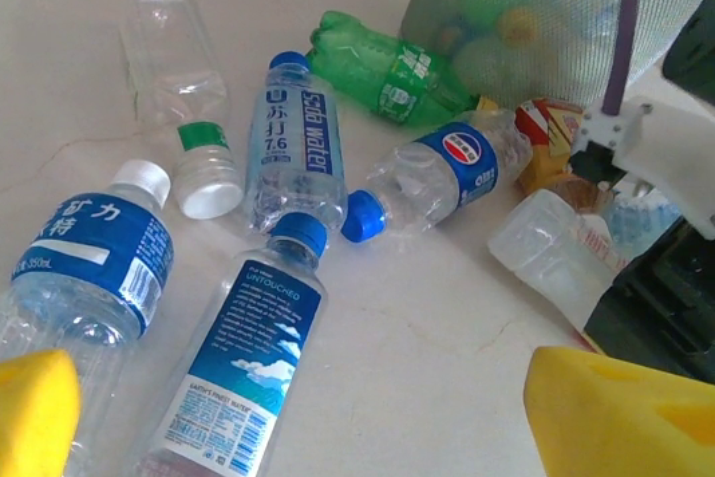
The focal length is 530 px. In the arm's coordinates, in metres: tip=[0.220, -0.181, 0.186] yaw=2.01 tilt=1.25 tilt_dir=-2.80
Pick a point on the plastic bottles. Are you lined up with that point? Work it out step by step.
Plastic bottles: at (252, 369)
Spot straight below the gripper: below the picture
Error right in the picture ≈ 0.013 m
Error up in the picture ≈ 0.054 m
Picture right, in the arm's axes = (cos(yaw), sin(yaw)) = (cos(2.01), sin(2.01)) = (-0.425, 0.905)
Picture up, in the arm's axes = (-sin(yaw), cos(yaw)) = (-0.905, -0.425)
Move = error right × picture right + error up × picture up = 0.013 × (-0.425, 0.905) + 0.054 × (-0.905, -0.425) = (-0.054, -0.011) m
Goal = tip + move = (0.220, -0.181) + (-0.054, -0.011) = (0.166, -0.192) m
Distance to move = √((-0.054)² + (-0.011)²) = 0.055 m
Lined up (within 0.02 m)? 0.055 ≥ 0.02, so no
